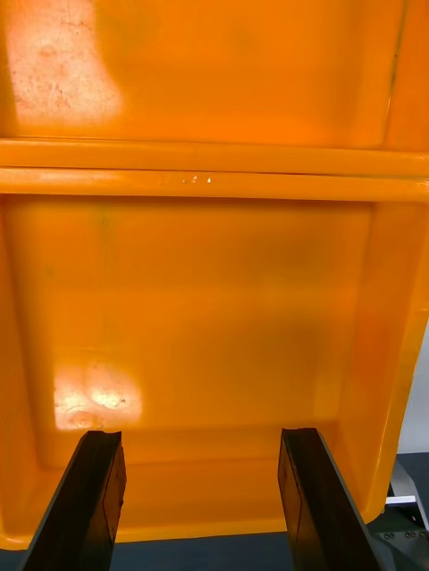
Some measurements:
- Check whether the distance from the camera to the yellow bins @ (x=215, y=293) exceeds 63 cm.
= No.
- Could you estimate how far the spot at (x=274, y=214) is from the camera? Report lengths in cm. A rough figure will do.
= 29
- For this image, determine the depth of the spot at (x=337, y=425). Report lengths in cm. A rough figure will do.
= 36
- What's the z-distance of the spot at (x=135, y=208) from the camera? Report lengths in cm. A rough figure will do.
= 28
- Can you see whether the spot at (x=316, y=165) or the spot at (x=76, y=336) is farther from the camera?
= spot at (x=76, y=336)
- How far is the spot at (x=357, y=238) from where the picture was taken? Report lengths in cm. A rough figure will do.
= 30
